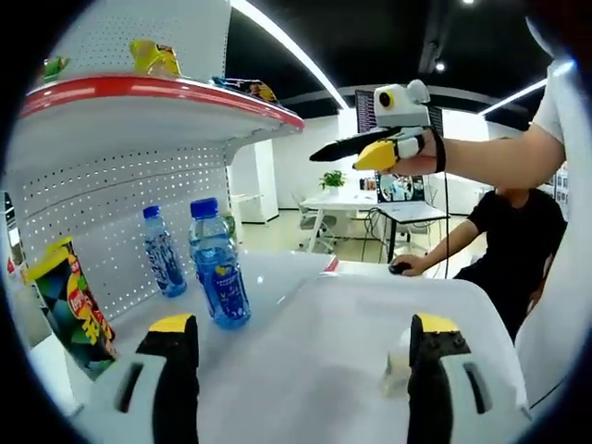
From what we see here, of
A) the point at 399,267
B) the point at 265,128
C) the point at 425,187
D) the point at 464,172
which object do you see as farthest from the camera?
the point at 425,187

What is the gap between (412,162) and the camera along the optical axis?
0.840 feet

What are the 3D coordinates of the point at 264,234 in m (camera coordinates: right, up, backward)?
(-0.723, -0.177, -3.632)

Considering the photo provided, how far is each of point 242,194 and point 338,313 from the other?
4.379m

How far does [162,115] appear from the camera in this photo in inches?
7.40

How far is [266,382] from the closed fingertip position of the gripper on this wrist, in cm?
14.9

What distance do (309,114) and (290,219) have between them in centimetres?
277.3

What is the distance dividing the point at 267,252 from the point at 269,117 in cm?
38.5

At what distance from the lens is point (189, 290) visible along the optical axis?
1.262 ft

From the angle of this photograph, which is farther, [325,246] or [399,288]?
[325,246]

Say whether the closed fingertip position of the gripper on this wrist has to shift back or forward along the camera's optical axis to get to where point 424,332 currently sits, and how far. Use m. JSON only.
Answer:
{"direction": "back", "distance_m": 0.051}

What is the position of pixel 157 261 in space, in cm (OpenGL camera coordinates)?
(-30.6, -7.6, -32.4)

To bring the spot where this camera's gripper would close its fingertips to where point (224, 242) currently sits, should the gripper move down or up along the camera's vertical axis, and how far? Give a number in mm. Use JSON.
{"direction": "up", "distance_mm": 27}

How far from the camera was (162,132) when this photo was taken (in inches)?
10.85

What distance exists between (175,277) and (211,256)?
0.709ft

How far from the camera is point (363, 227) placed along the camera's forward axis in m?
3.386

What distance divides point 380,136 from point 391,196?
2.783ft

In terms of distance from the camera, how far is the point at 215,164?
56.5 centimetres

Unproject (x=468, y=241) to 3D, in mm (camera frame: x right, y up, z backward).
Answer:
(718, -73, -614)

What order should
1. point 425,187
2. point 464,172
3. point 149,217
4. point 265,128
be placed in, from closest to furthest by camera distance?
point 464,172, point 149,217, point 265,128, point 425,187

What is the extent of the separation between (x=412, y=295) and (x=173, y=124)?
1.595 ft

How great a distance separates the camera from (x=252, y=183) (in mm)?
4205

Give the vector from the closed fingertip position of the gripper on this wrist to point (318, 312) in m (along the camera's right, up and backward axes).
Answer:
(0.029, -0.094, -0.177)

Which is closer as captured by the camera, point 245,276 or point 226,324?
point 226,324

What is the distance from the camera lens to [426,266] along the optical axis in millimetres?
641

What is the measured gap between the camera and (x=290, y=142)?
4.809 m
